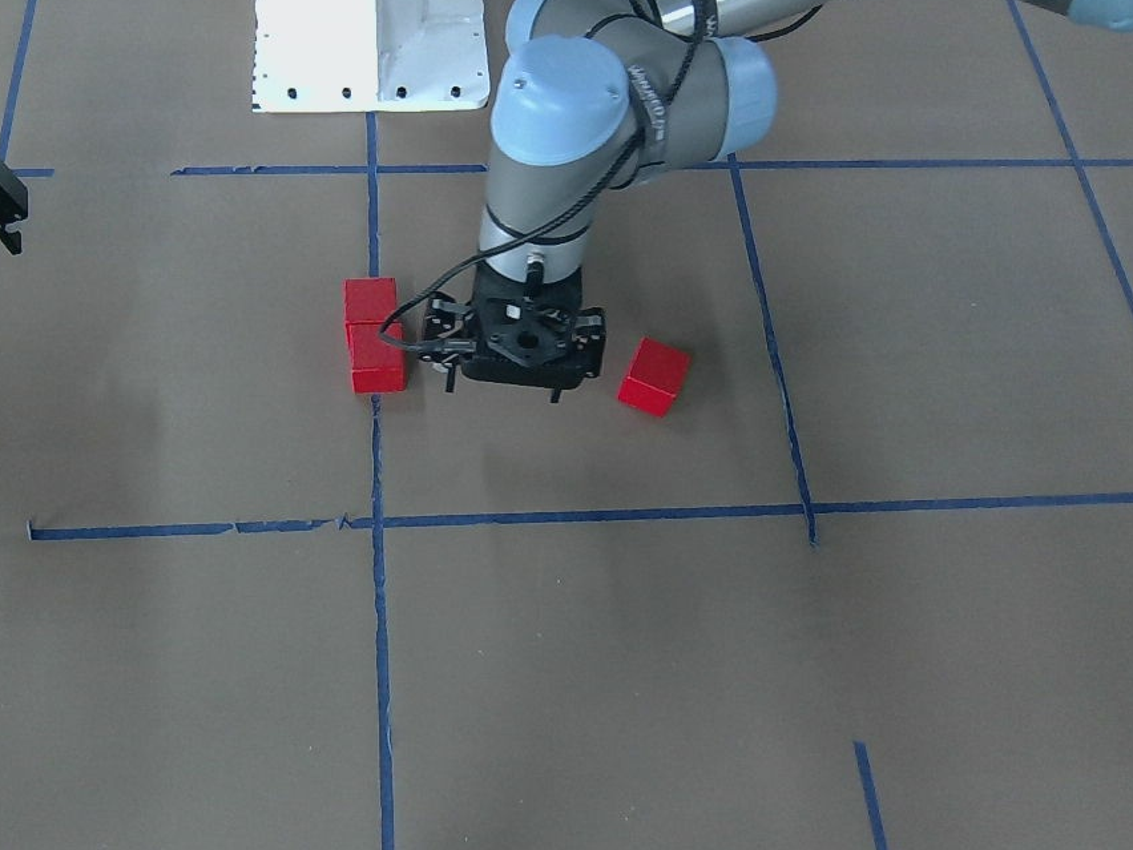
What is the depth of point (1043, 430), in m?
0.902
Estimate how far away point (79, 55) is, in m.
1.042
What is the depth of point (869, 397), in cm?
91.4
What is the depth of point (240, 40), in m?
1.065
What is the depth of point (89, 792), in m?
0.733
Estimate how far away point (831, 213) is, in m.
1.005
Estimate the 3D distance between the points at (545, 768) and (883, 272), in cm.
62.3
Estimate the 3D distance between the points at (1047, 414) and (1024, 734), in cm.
32.2
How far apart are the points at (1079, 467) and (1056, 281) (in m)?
0.215
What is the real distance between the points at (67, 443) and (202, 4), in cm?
56.2
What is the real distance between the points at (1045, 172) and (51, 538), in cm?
112.1
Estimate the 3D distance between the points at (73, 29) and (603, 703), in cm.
93.3
